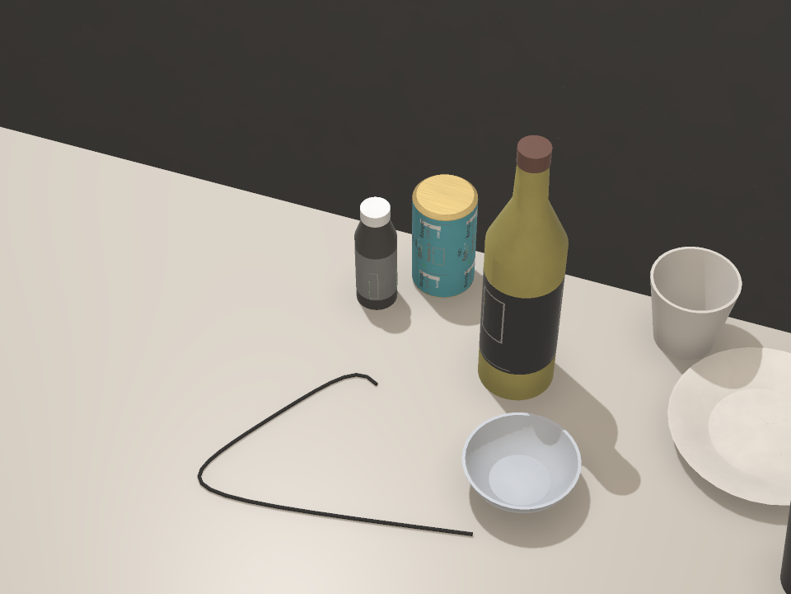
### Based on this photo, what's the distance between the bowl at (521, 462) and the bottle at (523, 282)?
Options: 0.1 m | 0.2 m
0.2 m

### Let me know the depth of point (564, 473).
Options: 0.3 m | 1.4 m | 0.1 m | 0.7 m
1.4 m

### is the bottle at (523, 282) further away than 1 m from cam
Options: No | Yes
Yes

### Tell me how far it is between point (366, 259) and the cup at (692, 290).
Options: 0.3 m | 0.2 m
0.3 m

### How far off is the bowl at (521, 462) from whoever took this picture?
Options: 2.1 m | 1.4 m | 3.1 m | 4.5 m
1.4 m

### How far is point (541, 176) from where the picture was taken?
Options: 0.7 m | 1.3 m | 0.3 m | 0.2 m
1.3 m

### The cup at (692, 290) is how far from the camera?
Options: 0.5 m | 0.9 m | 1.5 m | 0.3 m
1.5 m

